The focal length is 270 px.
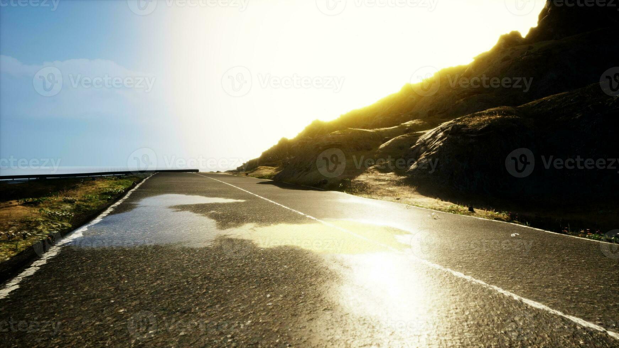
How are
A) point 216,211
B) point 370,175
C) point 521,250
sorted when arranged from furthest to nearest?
point 370,175
point 216,211
point 521,250

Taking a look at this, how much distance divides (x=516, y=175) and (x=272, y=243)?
1973 centimetres

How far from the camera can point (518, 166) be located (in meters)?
18.5

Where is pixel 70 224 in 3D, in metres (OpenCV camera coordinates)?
(-7.23, 1.52, 8.02)

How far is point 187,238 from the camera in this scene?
19.5ft

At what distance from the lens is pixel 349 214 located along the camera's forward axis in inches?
375

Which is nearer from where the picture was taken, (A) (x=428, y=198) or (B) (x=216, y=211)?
(B) (x=216, y=211)

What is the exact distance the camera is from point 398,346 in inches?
92.1

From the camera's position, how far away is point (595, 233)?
8047 millimetres

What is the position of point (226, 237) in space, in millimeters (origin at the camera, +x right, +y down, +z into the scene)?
(-1892, 1452, 6070)

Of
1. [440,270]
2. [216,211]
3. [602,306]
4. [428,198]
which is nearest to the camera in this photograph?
[602,306]

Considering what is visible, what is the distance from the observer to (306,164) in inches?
1260

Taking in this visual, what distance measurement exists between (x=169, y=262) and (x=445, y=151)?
69.4ft

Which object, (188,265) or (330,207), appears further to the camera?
(330,207)

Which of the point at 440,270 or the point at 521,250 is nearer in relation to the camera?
the point at 440,270

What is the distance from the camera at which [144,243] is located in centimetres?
551

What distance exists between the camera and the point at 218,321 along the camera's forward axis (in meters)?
2.68

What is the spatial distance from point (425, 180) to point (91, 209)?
64.9 feet

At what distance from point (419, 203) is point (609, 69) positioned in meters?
44.8

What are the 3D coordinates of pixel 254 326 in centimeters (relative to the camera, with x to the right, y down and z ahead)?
(-54, 150, 261)

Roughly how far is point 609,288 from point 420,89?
7883 centimetres

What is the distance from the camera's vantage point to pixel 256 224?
7.48m

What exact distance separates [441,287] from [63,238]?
7410 mm
